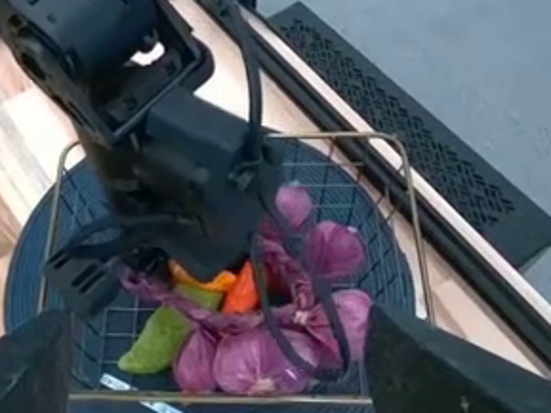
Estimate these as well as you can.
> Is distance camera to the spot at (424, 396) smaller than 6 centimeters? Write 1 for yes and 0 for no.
0
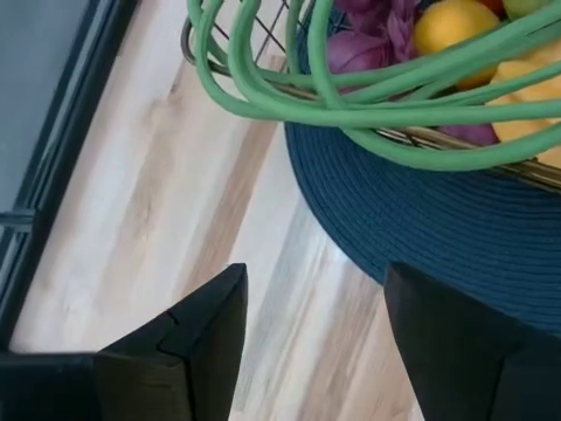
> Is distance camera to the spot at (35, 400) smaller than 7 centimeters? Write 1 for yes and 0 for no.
1
